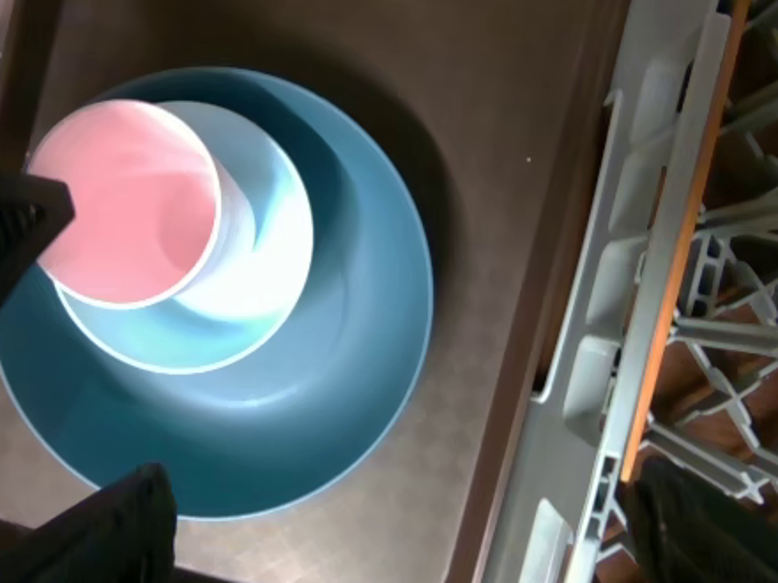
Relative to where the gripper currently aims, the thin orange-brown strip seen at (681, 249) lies four inches to the right and zero inches up.
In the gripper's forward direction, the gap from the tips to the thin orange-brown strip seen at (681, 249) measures five inches.
